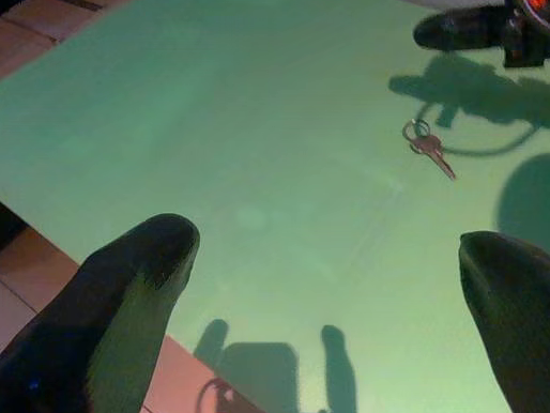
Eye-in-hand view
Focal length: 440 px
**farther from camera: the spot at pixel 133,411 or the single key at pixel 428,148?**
I think the single key at pixel 428,148.

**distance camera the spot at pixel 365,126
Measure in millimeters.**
I'd estimate 399 mm.

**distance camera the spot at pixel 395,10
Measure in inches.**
I'd estimate 19.5 in.

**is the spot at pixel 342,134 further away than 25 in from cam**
No.

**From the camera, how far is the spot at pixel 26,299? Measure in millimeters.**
I'd estimate 872 mm.

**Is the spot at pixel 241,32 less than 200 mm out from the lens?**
No.

